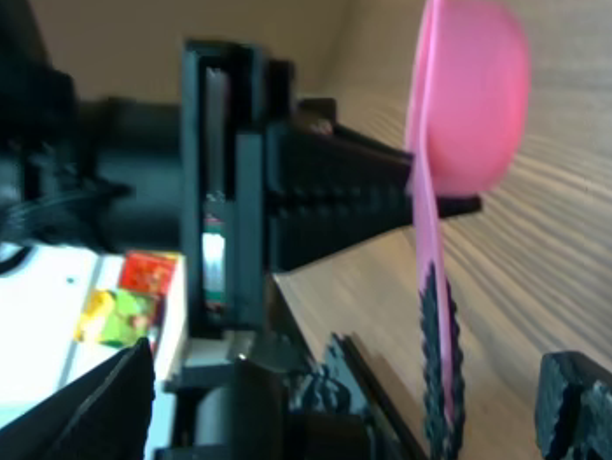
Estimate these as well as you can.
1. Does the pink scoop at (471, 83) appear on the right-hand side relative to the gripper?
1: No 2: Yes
2
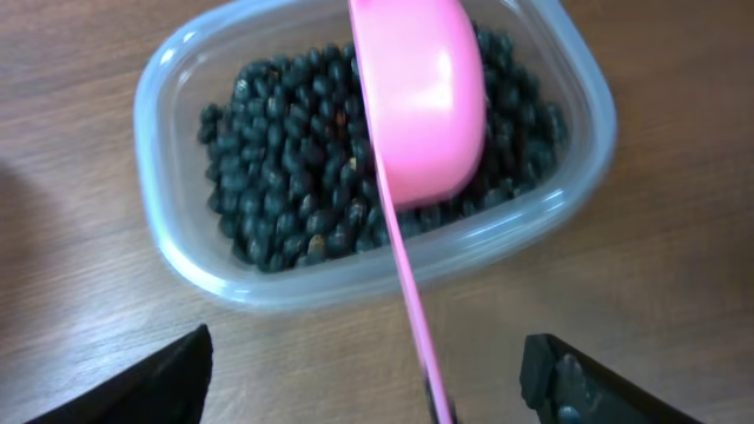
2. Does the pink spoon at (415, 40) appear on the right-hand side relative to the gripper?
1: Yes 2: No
1
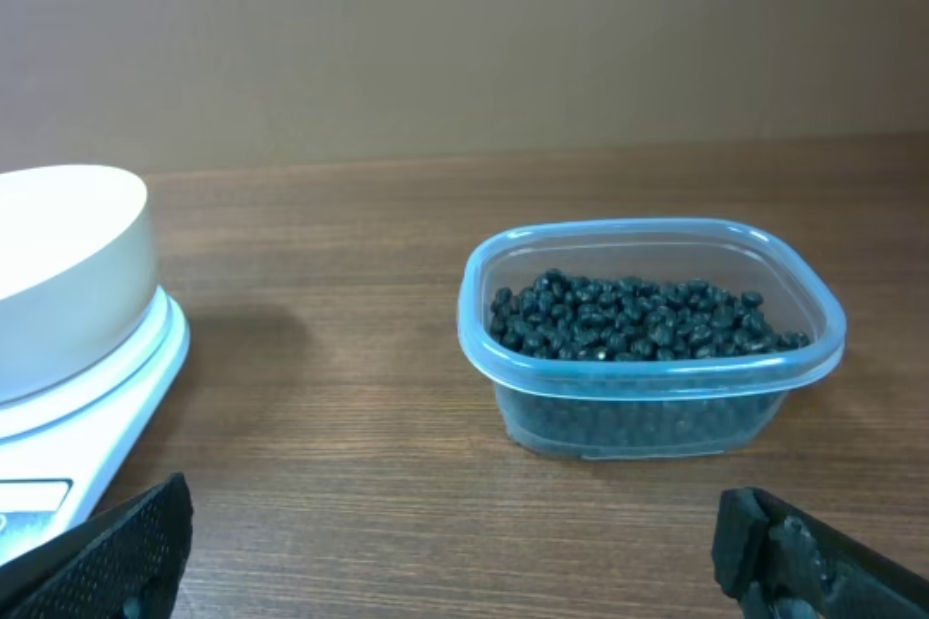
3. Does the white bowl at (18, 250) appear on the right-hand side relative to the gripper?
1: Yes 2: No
2
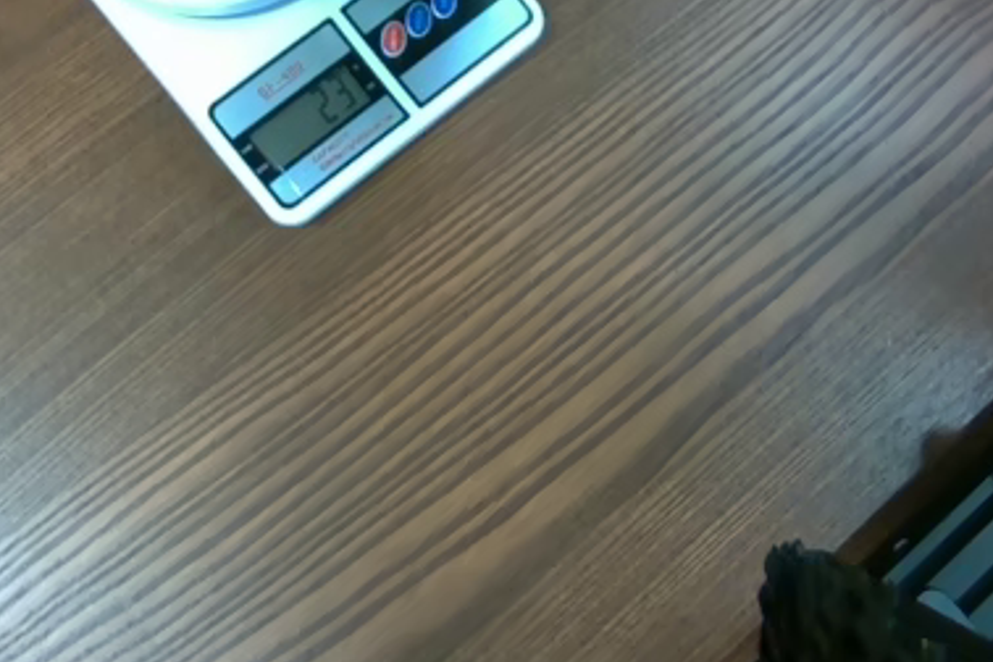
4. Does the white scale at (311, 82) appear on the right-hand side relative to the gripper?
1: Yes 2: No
2
